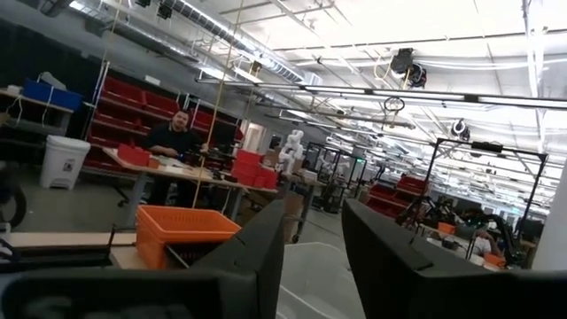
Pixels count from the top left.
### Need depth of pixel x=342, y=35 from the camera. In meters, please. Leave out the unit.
3.543

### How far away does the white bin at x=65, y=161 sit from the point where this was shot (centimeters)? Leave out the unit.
310.3

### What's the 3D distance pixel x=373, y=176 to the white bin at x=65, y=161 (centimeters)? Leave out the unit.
422.4

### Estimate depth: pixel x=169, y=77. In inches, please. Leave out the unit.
180.4

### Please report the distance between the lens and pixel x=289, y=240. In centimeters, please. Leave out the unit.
358.7

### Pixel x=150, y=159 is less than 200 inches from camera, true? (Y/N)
Y

